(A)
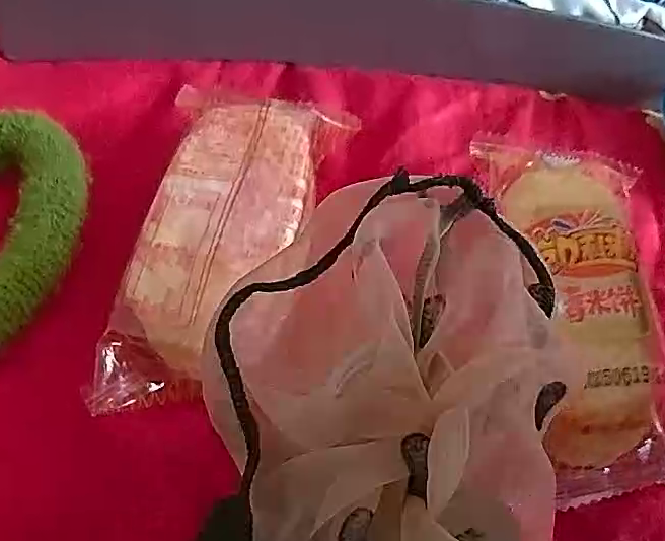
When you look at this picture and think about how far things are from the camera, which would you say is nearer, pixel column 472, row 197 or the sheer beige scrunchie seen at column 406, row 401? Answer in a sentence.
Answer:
The sheer beige scrunchie seen at column 406, row 401 is closer to the camera.
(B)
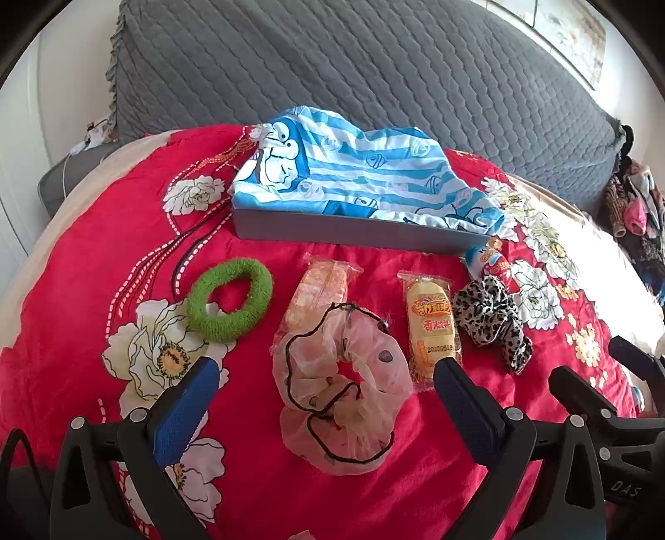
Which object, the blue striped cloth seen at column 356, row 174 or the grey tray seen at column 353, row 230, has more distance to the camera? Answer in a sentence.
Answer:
The farther one is the blue striped cloth.
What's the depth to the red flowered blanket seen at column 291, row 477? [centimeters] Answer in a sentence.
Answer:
The camera is 12.9 centimetres from the red flowered blanket seen at column 291, row 477.
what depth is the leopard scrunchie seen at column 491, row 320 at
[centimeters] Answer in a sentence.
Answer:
Its depth is about 18.5 centimetres.
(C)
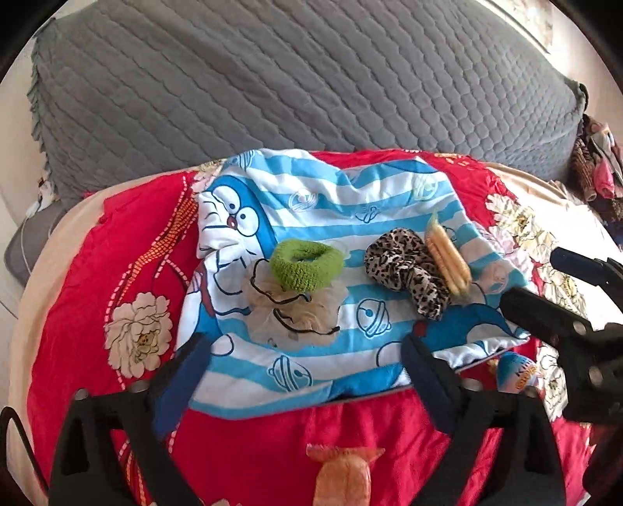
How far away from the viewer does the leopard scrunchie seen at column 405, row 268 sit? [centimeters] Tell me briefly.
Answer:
Roughly 20.0 centimetres from the viewpoint.
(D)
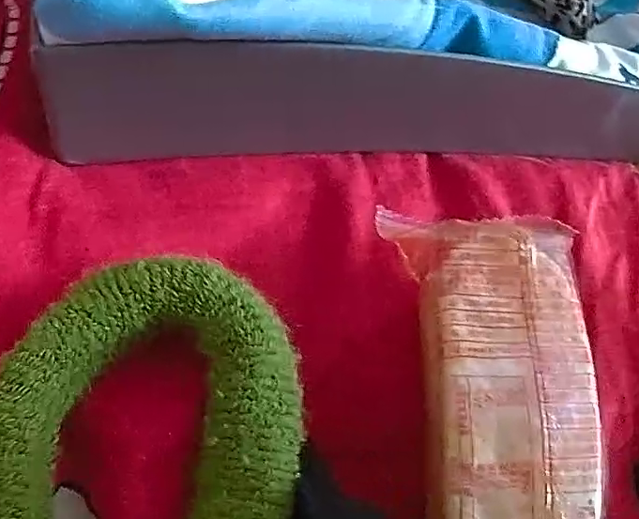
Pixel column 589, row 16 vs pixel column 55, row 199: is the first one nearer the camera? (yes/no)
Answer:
No.
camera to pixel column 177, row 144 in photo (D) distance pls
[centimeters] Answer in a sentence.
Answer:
Its depth is about 14.4 centimetres.
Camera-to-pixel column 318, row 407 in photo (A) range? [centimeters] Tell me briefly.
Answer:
Somewhere near 8.6 centimetres.
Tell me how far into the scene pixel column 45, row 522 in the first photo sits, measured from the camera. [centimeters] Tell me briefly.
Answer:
Roughly 12.3 centimetres from the viewpoint.
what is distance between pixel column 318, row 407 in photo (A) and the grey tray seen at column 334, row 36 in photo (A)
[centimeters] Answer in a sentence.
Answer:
My estimate is 16.1 centimetres.
